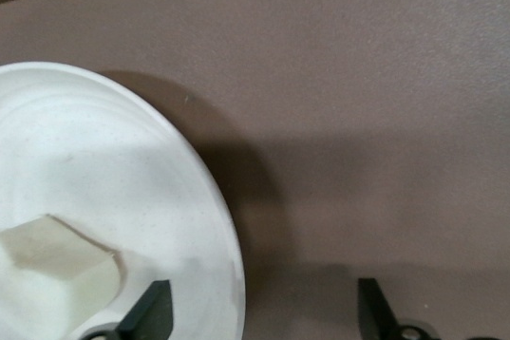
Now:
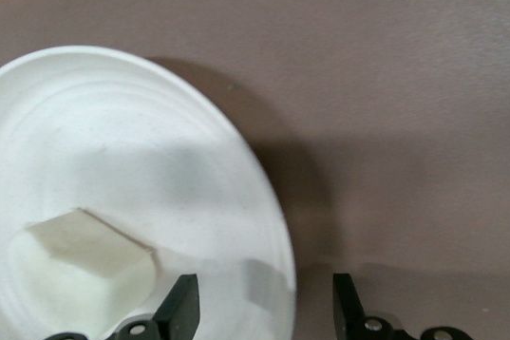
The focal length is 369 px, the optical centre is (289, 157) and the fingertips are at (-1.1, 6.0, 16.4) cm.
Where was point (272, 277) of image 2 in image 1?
[227, 277]
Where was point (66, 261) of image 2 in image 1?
[30, 268]
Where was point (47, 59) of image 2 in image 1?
[10, 74]
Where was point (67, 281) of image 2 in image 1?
[30, 287]
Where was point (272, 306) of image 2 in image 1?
[227, 305]
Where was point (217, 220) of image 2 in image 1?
[177, 224]
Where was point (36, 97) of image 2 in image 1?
[3, 109]
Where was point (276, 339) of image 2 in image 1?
[232, 336]
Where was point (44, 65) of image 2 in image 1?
[7, 79]
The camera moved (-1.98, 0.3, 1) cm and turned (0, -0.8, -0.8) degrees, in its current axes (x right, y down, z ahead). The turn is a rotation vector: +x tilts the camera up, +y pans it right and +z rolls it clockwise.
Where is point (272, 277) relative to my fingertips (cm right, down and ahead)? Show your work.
Match in image 1: (227, 277)
Lens distortion: small
With the camera's turn undone = (227, 277) rotated by (0, 0.8, 0.8) degrees = (231, 276)
Shift in x = 231 - 272 = -41 px
Pixels from centre = 231 - 289 = -58 px
Depth = (focal length · move right - pixels from centre · move ahead) / shift = (369 · (-1.98) - (-58) · 1) / (-41) = (-730.62 - (-58)) / (-41) = -672.62 / (-41) = 16.4 cm
Right of the camera = (x - centre x) · depth / focal length = (272 - 289) · 16.4 / 369 = -0.8 cm
Down from the camera = (y - centre y) · depth / focal length = (277 - 157) · 16.4 / 369 = 5.3 cm
Offset = (right, down, depth) - fingertips = (-0.8, 5.3, 16.4) - (-1.1, 6.0, 16.4) = (0.3, -0.7, 0.0) cm
Between the fingers? yes
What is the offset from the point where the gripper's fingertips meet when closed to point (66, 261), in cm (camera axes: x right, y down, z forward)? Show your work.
Match in image 1: (30, 268)
Lens distortion: small
With the camera's turn undone = (30, 268) rotated by (0, 0.8, 0.8) degrees = (36, 263)
Shift in x = 36 - 66 = -30 px
Pixels from centre = 36 - 289 = -253 px
Depth = (focal length · move right - pixels from centre · move ahead) / shift = (369 · (-1.98) - (-253) · 1) / (-30) = (-730.62 - (-253)) / (-30) = -477.62 / (-30) = 15.9 cm
Right of the camera = (x - centre x) · depth / focal length = (66 - 289) · 15.9 / 369 = -9.6 cm
Down from the camera = (y - centre y) · depth / focal length = (261 - 157) · 15.9 / 369 = 4.5 cm
Offset = (right, down, depth) - fingertips = (-9.6, 4.5, 15.9) - (-1.1, 6.0, 16.4) = (-8.5, -1.5, -0.5) cm
Between the fingers? no
